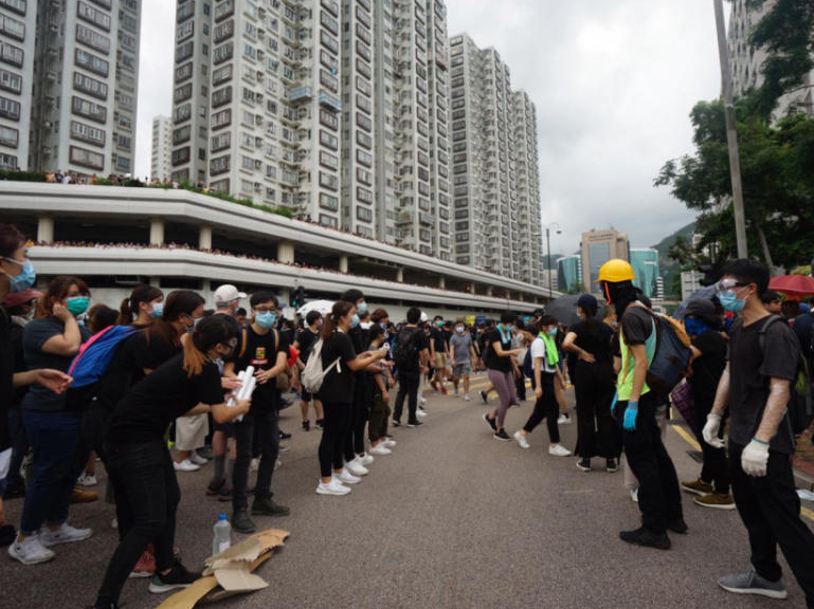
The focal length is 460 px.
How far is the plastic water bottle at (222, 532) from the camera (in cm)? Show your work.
Edges: (221, 513), (221, 552)
True size ≈ 28.6 cm
Size in the image = 552 − 513 = 39 px
Depth = focal length × true size ÷ size in the image = 460 × 28.6 ÷ 39 = 337.3 cm
